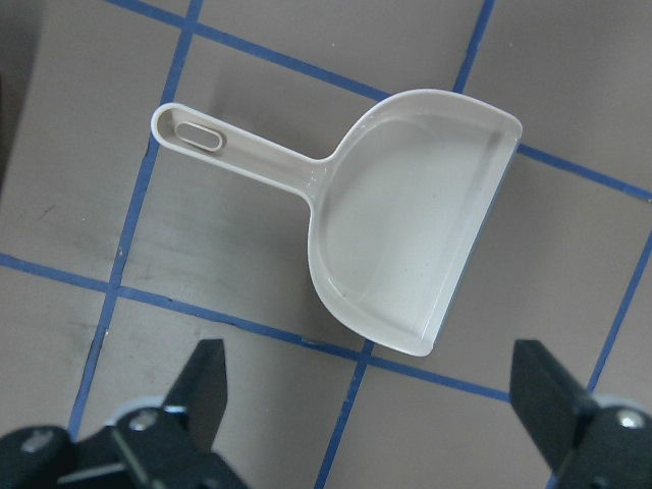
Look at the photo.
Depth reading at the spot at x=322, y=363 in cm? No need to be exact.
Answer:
44 centimetres.
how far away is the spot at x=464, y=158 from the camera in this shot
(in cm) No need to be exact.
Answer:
44 centimetres.
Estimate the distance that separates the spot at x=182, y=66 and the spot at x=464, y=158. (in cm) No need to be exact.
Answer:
27 centimetres.
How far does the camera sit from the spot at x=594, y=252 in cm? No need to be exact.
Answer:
47 centimetres.
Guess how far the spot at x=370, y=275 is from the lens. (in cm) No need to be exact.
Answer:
44 centimetres.
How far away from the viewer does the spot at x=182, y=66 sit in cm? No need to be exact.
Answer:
41 centimetres.
